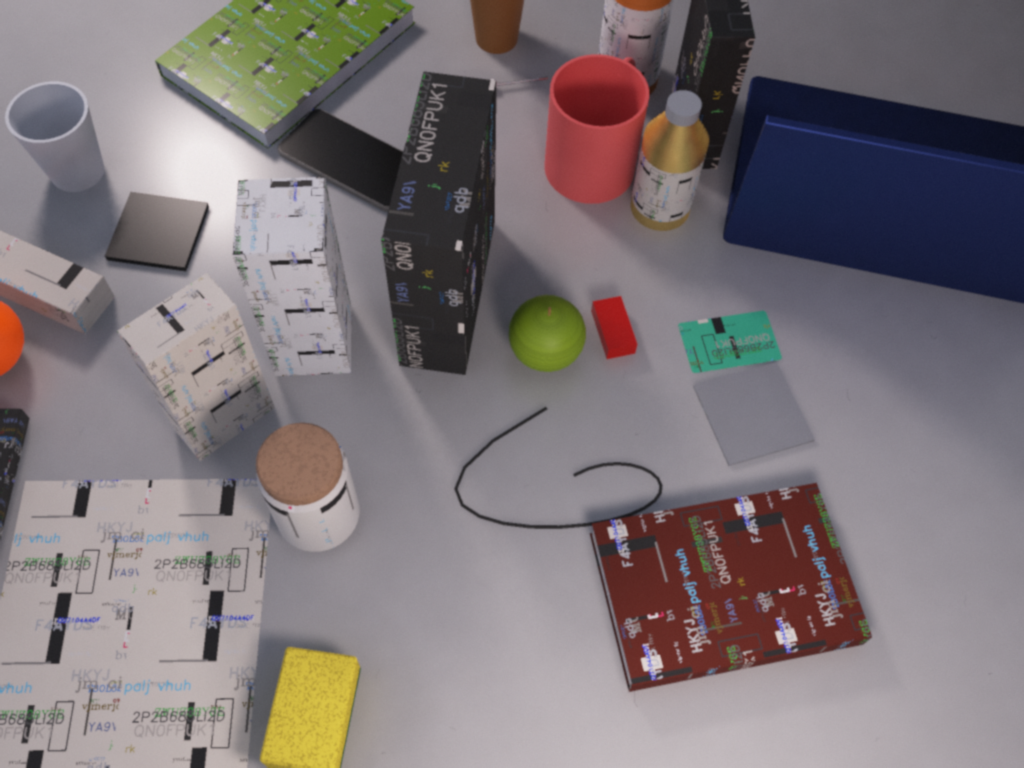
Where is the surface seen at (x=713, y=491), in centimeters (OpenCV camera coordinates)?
(17.4, 9.3, 92.0)

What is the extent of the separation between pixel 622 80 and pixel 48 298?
1.862 feet

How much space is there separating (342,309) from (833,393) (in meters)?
0.446

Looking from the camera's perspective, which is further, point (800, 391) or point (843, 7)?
point (843, 7)

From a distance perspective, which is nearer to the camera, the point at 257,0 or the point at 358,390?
the point at 358,390

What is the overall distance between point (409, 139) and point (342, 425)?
259mm

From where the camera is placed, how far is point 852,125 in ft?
3.621

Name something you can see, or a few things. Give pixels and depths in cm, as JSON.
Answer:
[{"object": "cup", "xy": [54, 118], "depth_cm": 103.9}, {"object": "mug", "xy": [590, 149], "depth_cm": 99.3}]

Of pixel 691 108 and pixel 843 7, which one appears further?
pixel 843 7

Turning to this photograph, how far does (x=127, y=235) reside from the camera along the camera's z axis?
1.024 m

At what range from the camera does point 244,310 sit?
0.995 meters

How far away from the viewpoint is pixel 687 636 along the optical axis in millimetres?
836

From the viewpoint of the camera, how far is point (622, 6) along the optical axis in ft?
3.358

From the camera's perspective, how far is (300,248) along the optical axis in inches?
31.50

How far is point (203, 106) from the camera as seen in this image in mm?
1112

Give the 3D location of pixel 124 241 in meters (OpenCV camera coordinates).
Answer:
(-0.370, -0.136, 1.020)

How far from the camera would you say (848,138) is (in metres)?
0.844

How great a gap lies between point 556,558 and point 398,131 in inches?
19.04
